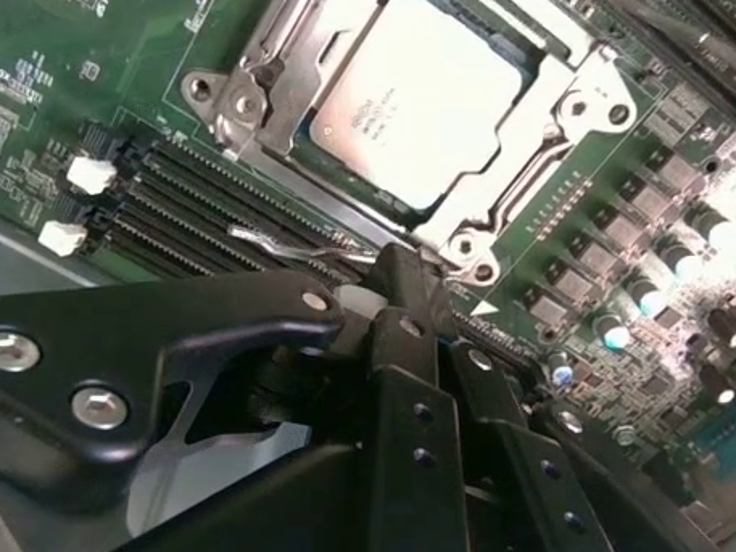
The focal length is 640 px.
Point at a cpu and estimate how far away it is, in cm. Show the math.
Pixel: (403, 95)
Opposite edges: (371, 183), (470, 31)
Apparent span = √((470 - 371)² + (183 - 31)²) = 181 px
Actual span ≈ 4.4 cm
Depth = focal length × actual span / apparent span = 640 × 4.4 / 181 = 15.6 cm
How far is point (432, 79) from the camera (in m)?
0.157
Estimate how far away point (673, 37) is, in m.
0.157
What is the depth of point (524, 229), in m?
0.186
